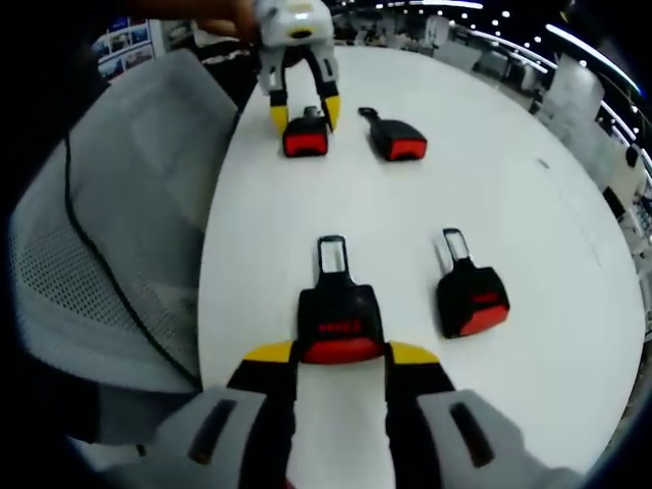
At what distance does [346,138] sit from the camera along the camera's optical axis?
0.824ft

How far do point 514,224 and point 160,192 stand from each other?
14.82 inches

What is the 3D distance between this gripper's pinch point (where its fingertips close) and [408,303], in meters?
0.060

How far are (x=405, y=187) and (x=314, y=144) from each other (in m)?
0.108

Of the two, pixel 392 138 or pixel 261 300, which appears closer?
pixel 261 300

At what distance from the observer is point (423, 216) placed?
187 millimetres

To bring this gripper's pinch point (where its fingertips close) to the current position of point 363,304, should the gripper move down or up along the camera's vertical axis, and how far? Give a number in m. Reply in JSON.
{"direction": "up", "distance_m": 0.029}

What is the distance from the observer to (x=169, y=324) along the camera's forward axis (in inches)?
4.77

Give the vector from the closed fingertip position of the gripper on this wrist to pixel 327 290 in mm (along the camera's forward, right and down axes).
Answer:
(5, -7, -36)

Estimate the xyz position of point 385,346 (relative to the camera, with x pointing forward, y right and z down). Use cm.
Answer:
(10.7, 2.9, 5.4)

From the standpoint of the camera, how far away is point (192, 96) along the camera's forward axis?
0.193m

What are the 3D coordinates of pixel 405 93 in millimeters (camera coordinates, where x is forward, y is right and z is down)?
(369, 165, -346)

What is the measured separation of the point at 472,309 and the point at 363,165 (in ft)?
0.585

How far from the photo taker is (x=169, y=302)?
0.129 metres

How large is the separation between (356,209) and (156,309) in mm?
187

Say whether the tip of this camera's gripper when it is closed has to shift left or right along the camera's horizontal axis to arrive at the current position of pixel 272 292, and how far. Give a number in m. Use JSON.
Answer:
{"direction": "left", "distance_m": 0.048}

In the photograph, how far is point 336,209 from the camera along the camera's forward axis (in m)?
0.190

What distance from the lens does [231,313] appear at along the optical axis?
0.145 m

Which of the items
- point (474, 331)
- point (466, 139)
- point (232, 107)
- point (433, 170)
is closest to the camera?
point (474, 331)

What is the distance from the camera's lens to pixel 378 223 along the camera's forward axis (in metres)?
0.183

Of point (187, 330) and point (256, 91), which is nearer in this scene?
point (187, 330)

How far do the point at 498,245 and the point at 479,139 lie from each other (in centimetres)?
24.0

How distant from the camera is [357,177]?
21.2 centimetres

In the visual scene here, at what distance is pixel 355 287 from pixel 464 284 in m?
0.073

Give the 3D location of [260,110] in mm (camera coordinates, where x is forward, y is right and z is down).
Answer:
(315, -129, -248)

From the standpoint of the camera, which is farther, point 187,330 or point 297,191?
point 297,191

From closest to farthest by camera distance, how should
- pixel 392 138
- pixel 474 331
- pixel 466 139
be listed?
1. pixel 474 331
2. pixel 392 138
3. pixel 466 139
